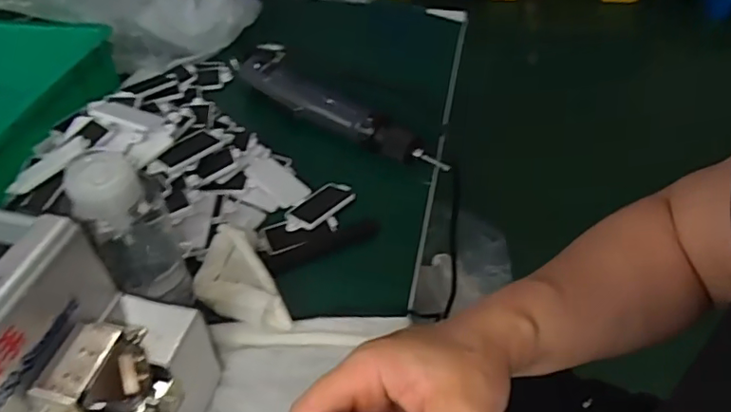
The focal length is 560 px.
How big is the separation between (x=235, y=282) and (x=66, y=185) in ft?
0.455

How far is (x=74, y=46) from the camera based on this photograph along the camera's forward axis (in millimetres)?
607

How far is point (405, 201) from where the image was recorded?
20.76 inches

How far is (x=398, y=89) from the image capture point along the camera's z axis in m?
0.885

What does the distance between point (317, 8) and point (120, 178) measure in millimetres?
484

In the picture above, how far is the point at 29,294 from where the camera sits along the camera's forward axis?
0.281 meters

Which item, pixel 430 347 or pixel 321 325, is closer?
pixel 430 347

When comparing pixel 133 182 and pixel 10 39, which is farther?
pixel 10 39

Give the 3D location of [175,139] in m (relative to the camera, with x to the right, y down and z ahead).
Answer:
(-0.169, -0.059, 0.500)

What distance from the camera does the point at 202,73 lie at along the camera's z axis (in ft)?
2.133

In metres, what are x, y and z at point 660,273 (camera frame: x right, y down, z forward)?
(0.189, 0.044, 0.361)

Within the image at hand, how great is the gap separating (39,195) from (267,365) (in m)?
0.232

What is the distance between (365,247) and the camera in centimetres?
48.2

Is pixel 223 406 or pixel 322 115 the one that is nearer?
pixel 223 406

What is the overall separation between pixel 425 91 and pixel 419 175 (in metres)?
0.386

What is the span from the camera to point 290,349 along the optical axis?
0.406 metres

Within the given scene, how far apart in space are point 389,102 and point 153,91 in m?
0.408

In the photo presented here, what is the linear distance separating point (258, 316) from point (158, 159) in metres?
0.179

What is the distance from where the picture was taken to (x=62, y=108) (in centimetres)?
54.2

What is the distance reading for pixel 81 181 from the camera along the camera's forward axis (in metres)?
0.344

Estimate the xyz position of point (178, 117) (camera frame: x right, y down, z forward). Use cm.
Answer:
(-17.5, -8.3, 52.4)

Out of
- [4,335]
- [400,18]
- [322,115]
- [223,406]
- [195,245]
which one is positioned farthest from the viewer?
[400,18]

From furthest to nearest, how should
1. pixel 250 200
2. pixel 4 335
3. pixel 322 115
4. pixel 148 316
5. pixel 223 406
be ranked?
pixel 322 115 → pixel 250 200 → pixel 223 406 → pixel 148 316 → pixel 4 335
